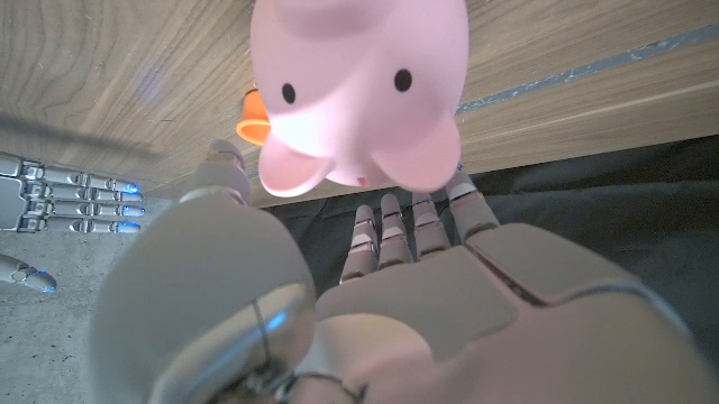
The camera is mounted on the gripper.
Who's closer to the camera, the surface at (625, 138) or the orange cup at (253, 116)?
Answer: The closer one is the orange cup at (253, 116).
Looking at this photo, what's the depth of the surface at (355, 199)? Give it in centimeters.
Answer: 70.8 centimeters or so.
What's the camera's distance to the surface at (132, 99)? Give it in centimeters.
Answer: Roughly 28.0 centimeters.
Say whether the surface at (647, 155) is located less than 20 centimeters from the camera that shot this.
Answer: no
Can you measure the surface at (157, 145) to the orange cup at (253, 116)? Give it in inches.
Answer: Roughly 9.6 inches in a straight line.
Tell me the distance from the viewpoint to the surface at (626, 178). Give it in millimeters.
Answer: The depth is 401 millimeters.
